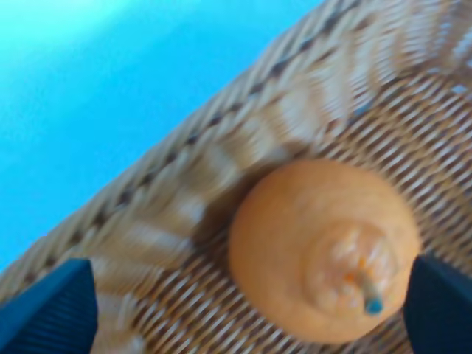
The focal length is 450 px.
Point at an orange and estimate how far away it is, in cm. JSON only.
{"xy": [317, 251], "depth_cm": 17.1}
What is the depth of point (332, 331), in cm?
18.1
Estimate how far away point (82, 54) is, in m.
0.255
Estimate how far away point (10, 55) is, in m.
0.255
